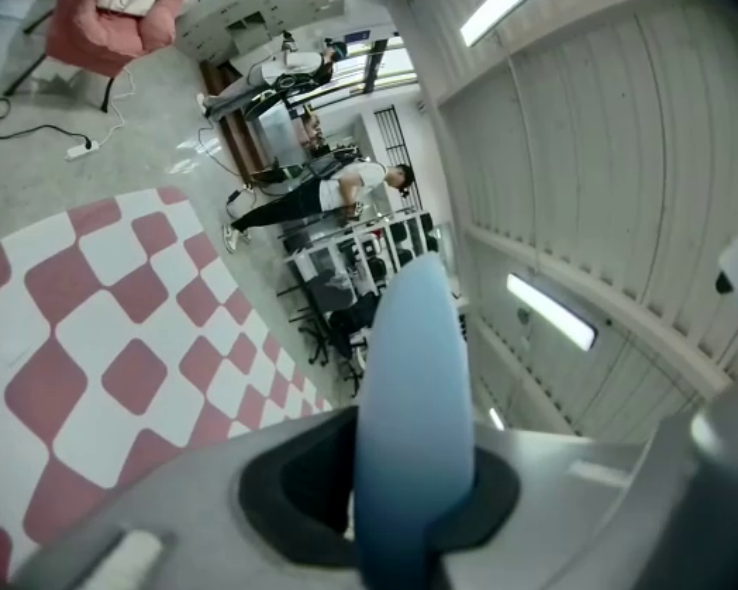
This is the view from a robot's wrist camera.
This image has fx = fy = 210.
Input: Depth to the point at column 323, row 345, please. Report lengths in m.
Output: 2.73 meters
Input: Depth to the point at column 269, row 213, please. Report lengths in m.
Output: 1.59 meters
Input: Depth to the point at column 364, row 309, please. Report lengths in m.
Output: 2.78 meters
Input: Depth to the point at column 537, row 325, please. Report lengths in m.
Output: 2.53 meters
